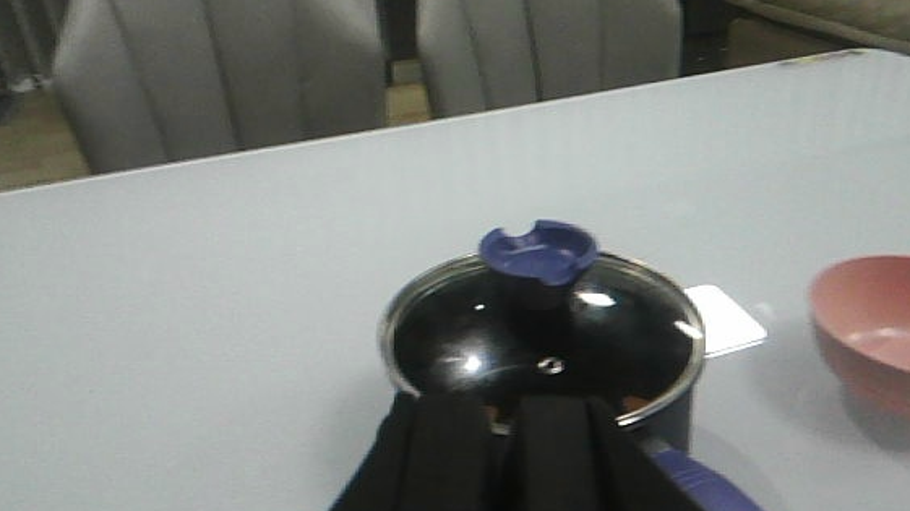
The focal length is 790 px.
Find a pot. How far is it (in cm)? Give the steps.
Position in the image: (539, 313)
Edges: (384, 313), (704, 342)
Apparent span = sqrt((704 - 384)**2 + (342 - 313)**2) = 321 px
Real span ~ 17.1 cm
Depth = focal length * real span / apparent span = 790 * 17.1 / 321 = 42.1 cm
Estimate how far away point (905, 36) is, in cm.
149.3
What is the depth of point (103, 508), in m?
0.440
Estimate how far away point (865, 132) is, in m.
0.865
